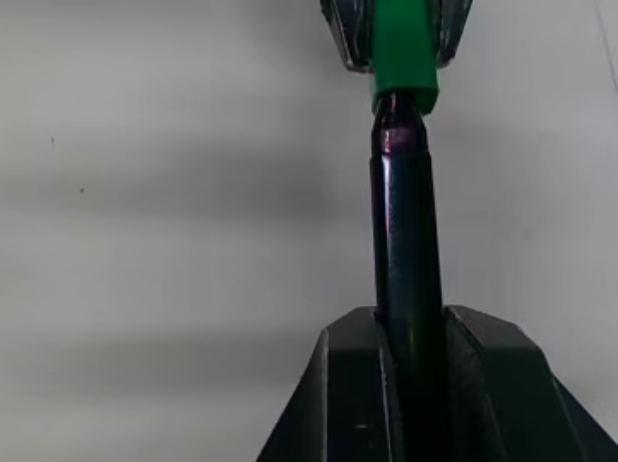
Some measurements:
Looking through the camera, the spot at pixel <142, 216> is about 18.8 cm away.
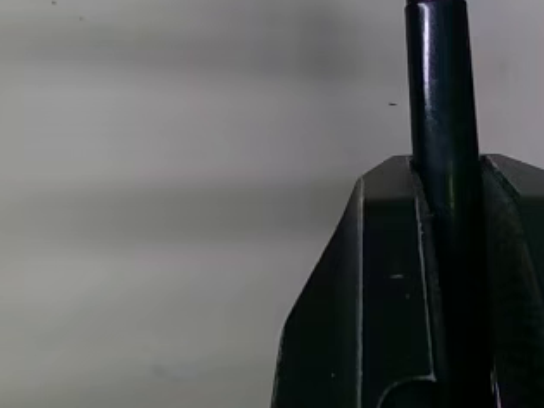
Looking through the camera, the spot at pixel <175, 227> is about 18.0 cm away.
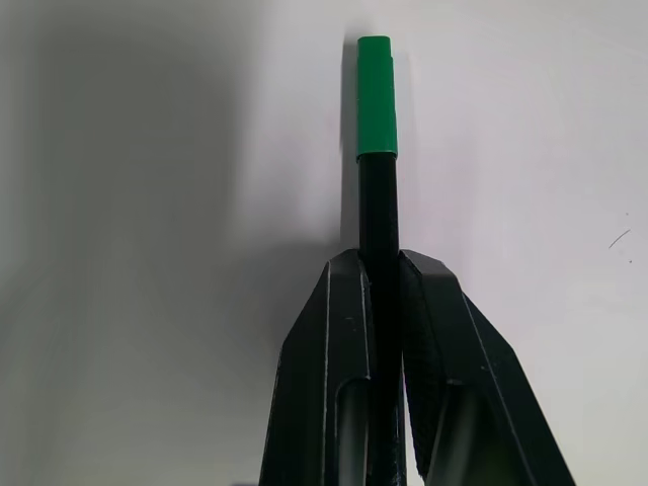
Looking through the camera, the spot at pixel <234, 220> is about 10.3 cm away.
